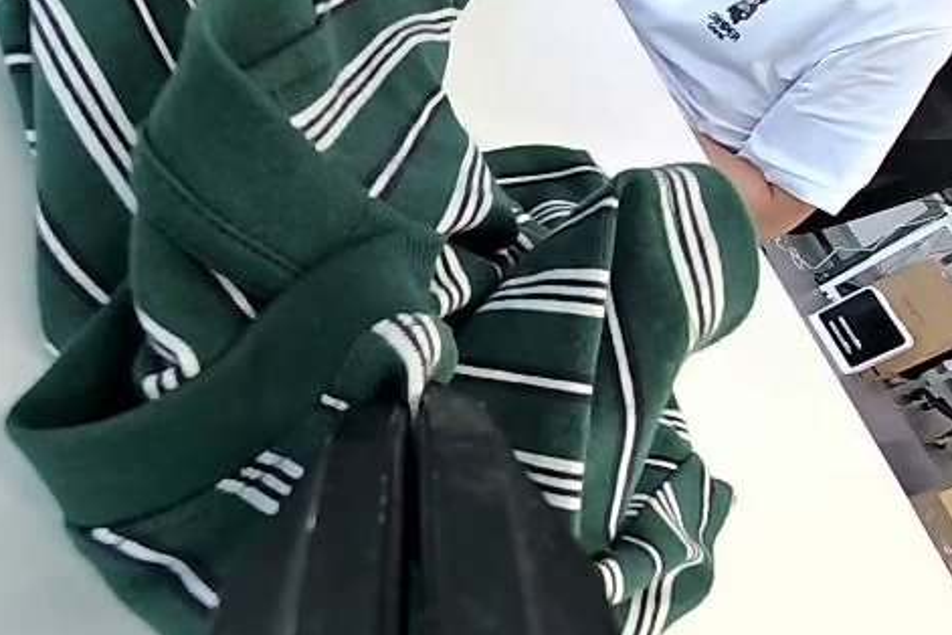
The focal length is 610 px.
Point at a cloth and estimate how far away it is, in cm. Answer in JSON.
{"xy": [281, 239], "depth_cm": 10.5}
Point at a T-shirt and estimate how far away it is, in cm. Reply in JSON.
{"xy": [797, 31], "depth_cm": 69.3}
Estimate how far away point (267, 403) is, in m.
0.10
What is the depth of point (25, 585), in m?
0.11
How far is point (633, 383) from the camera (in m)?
0.13
